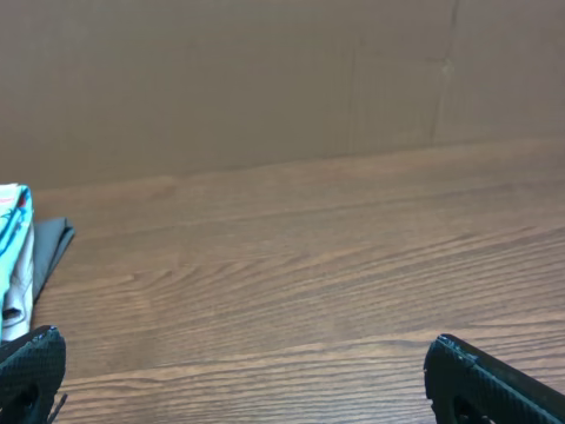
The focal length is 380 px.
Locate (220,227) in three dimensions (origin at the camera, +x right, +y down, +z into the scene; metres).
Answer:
(-0.076, 0.019, 0.461)

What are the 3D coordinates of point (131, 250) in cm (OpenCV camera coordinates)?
(-17.3, 4.4, 42.2)

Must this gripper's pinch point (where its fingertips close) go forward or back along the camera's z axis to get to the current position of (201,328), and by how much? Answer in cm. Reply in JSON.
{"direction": "forward", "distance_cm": 22.7}

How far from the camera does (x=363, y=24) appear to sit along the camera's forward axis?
21.25 inches

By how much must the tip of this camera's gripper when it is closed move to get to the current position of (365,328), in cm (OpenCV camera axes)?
(7.7, 6.1, 22.5)

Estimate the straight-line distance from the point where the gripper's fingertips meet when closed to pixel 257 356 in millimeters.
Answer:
217

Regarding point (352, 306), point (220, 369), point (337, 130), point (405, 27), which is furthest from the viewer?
point (337, 130)

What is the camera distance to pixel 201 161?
1.966 feet

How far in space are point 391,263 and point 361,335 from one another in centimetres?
10.4

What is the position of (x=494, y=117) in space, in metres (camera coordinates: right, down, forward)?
(0.349, -0.157, 0.660)

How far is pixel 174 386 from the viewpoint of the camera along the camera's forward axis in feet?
0.894

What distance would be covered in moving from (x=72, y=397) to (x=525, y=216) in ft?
1.617

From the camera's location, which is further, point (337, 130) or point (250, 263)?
point (337, 130)

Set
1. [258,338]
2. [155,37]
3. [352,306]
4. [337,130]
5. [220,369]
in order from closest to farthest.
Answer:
[220,369], [258,338], [352,306], [155,37], [337,130]

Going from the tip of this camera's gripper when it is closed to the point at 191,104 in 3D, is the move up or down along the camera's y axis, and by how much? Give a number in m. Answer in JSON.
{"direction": "up", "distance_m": 0.191}

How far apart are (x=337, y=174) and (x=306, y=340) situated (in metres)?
0.321

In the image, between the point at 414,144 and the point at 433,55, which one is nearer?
the point at 433,55

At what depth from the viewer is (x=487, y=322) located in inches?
12.76

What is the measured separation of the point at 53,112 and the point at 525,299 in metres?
0.600

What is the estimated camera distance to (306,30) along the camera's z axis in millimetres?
528

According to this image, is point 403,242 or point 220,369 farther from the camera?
point 403,242

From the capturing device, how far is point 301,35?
0.531m

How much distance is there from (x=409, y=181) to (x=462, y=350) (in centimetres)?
49.3

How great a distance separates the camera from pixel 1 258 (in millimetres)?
315

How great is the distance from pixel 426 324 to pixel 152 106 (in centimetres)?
44.7

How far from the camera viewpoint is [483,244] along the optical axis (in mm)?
419

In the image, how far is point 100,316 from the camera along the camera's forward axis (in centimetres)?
33.4
